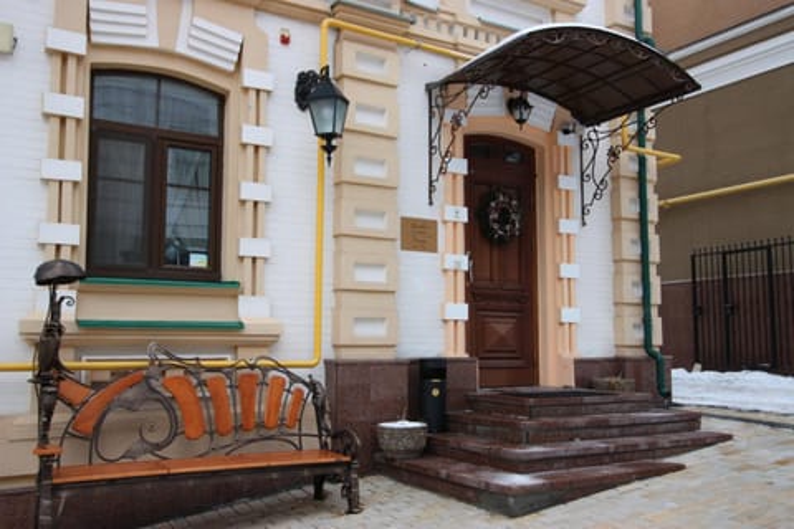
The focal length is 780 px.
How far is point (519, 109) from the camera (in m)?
8.477
